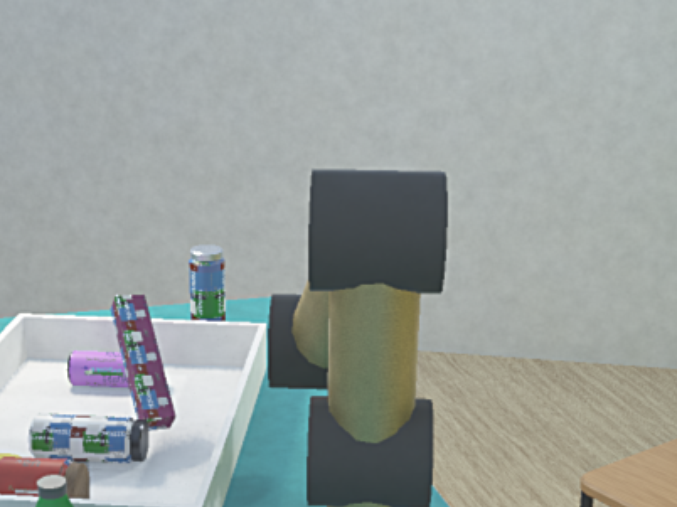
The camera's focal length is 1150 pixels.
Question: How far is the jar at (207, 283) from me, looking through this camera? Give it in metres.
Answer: It's 1.9 meters away.

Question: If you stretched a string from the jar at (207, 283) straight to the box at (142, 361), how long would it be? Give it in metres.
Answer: ~0.4 meters

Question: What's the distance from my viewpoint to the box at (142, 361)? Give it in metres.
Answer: That's 1.5 meters.

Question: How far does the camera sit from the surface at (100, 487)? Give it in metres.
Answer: About 1.4 meters from the camera.

